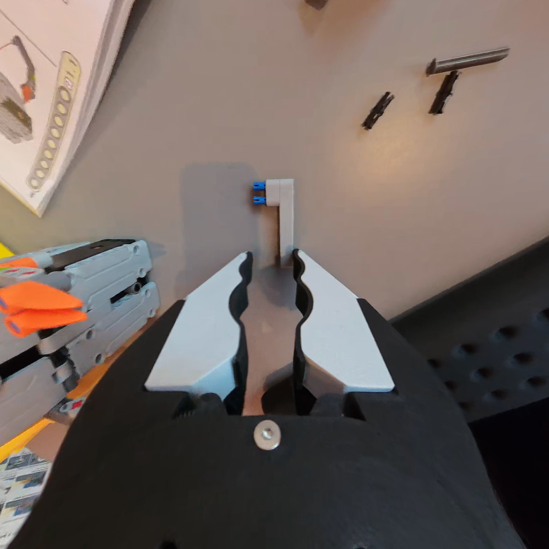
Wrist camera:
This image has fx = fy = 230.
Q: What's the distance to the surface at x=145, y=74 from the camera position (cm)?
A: About 12.5 cm.
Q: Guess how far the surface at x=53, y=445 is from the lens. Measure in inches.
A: About 11.3 in.
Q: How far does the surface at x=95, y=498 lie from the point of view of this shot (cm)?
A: About 4.2 cm.
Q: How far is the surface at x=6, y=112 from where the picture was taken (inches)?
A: About 5.4 in.
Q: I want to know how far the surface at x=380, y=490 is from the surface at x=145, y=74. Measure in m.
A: About 0.191 m.
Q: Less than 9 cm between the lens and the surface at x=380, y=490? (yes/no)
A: Yes.
